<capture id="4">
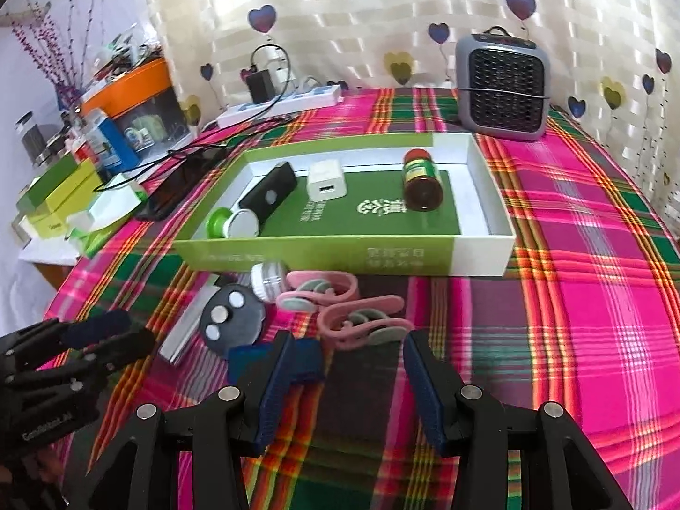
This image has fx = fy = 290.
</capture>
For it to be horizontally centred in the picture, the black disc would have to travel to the right.
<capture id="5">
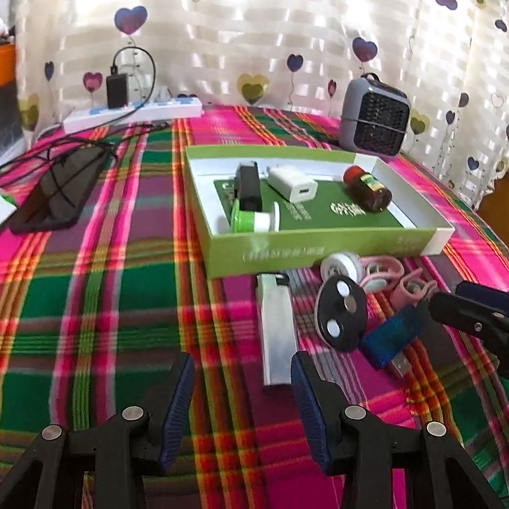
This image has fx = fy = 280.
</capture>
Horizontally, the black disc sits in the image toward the right.
